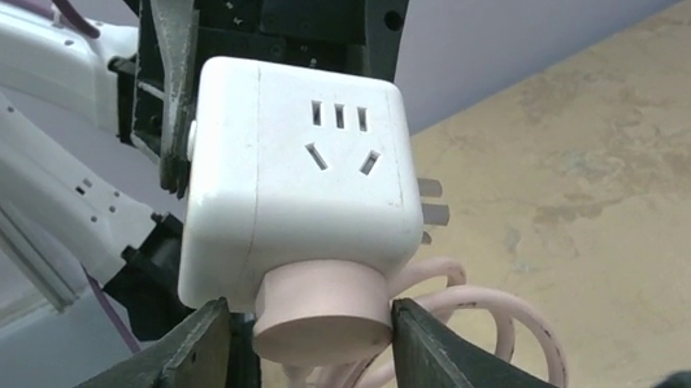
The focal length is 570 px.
check: width of the plug < 4 cm? Yes or no?
no
